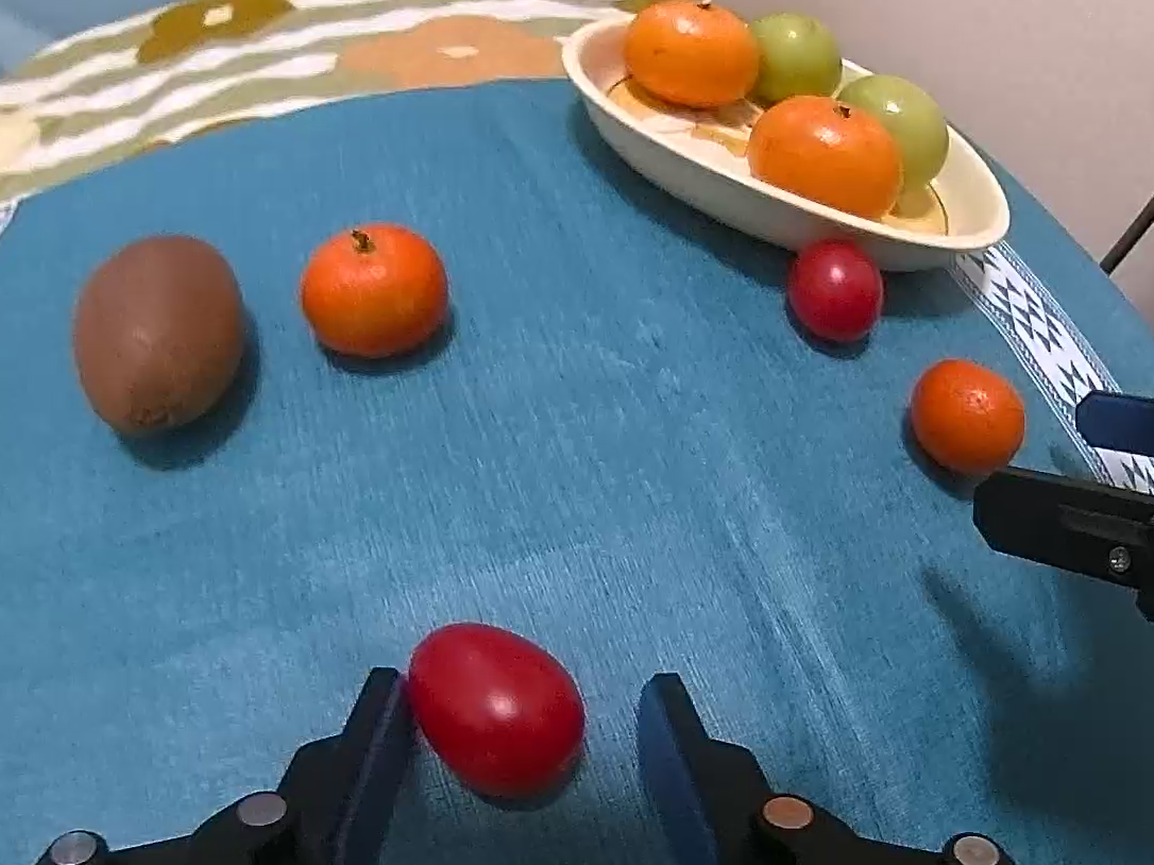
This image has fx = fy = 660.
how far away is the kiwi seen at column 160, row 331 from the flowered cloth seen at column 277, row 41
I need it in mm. 834
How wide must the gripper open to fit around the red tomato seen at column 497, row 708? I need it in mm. 36
